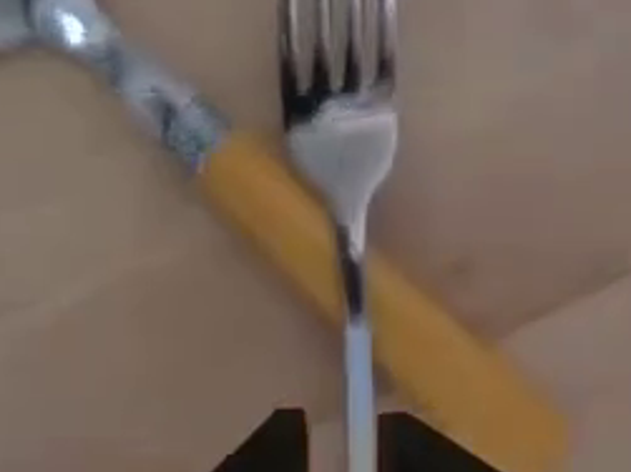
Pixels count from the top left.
Q: Roughly how far is the fork located at (343,229) from the spoon located at (139,81) in the actual scene? Measure in centimetres.
A: 4.8
Q: How far away from the viewer does the fork located at (343,229) sit? Measure in centimetres.
A: 16.2
Q: Estimate the camera's range to the spot at pixel (167,179). Measure in centimetres.
A: 16.0
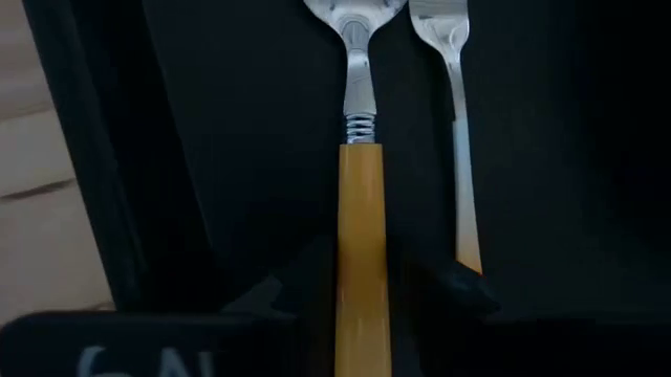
Q: Roughly how far is the fork located at (463,147) from the spot at pixel (514,57) in the actual scene? Measure in centimetres.
A: 3.5
Q: How far away from the viewer does the spoon located at (361,261) sit? Measure in centimetres.
A: 9.9
Q: Estimate the camera's range to the fork located at (463,147). Measure in centimetres.
A: 10.5
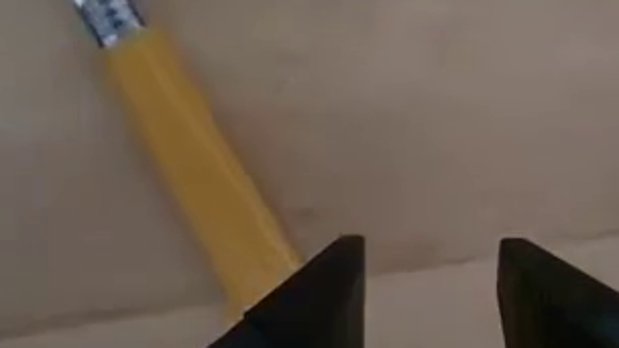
Q: Roughly how far is the orange-handled spoon located at (163,133) from the spot at pixel (269,188) in the actual scene? Measure in centimetres.
A: 2.6
Q: How far away from the viewer does the spot at pixel (467,334) sit? Measure in centimetres.
A: 17.1
Q: Estimate the camera's range to the spot at pixel (412,137). Measure in centimetres.
A: 15.6
